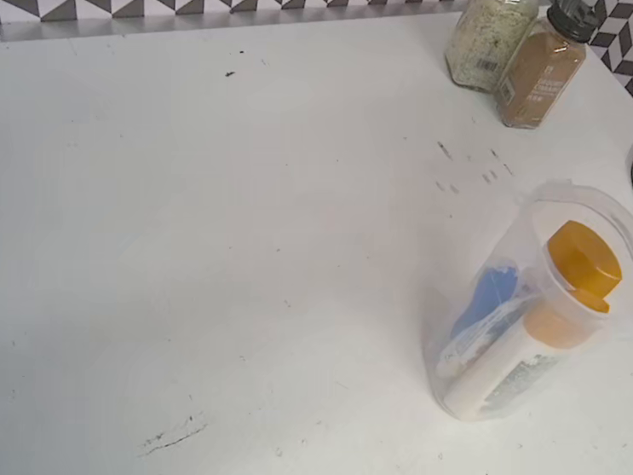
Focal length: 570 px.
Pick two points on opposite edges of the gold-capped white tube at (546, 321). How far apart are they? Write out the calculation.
Physical size ≈ 12.6 cm
Endpoints: (482, 416), (602, 240)
Size in the image = √((602 − 482)² + (416 − 240)²) = 213 px
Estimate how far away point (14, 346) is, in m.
0.295
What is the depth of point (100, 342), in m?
0.312
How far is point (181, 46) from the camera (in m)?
0.441
